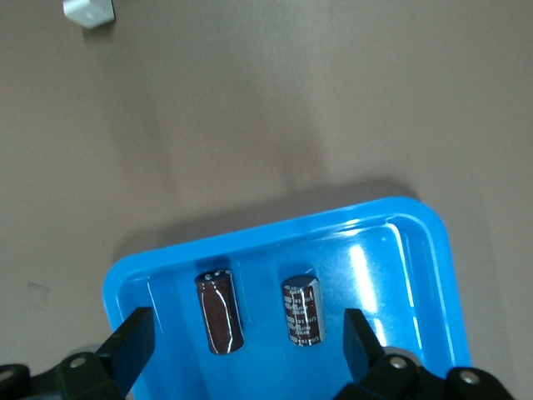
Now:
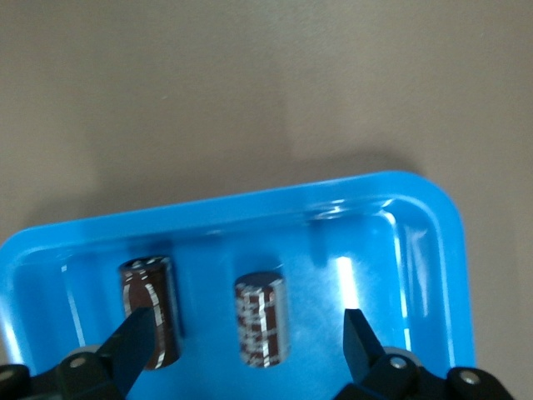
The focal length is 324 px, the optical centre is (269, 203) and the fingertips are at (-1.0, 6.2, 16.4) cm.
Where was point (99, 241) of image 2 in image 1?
[174, 264]
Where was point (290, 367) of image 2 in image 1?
[328, 346]
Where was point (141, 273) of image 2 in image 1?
[213, 283]
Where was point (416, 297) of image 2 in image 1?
[419, 288]
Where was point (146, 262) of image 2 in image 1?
[214, 275]
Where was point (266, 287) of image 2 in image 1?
[306, 287]
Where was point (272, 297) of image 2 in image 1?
[312, 294]
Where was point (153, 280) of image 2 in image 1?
[221, 287]
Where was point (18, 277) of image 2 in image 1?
[120, 294]
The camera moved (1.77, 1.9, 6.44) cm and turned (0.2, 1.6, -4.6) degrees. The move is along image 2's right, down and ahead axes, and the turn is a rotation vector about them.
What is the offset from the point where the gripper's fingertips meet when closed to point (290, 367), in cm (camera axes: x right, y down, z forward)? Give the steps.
In image 1: (328, 346)
Lens distortion: small, but there's too little parallax to triangulate reliably
Estimated depth ≈ 20.9 cm
Right of the camera = (x − centre x) × depth / focal length = (290 − 269) × 20.9 / 324 = 1.4 cm
Down from the camera = (y − centre y) × depth / focal length = (367 − 203) × 20.9 / 324 = 10.6 cm
From the fingertips = (right, down, depth) − fingertips = (1.4, 10.6, 20.9) − (-1.0, 6.2, 16.4) = (2.4, 4.4, 4.5) cm
Between the fingers? no
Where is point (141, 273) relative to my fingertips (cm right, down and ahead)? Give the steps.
In image 1: (213, 283)
Lens distortion: small
With the camera's turn undone = (213, 283) rotated by (-0.2, -1.6, 4.6) degrees = (197, 279)
Disparity in x = 197 − 141 = 56 px
Pixels from centre = 197 − 269 = -72 px
Depth = (focal length × move right − pixels from centre × move ahead) / disparity = (324 × 1.77 − (-72) × 6.44) / 56 = (573.48 − (-463.68)) / 56 = 1037.16 / 56 = 18.5 cm
Right of the camera = (x − centre x) × depth / focal length = (141 − 269) × 18.5 / 324 = -7.3 cm
Down from the camera = (y − centre y) × depth / focal length = (273 − 203) × 18.5 / 324 = 4.0 cm
From the fingertips = (right, down, depth) − fingertips = (-7.3, 4.0, 18.5) − (-1.0, 6.2, 16.4) = (-6.3, -2.2, 2.1) cm
Between the fingers? no
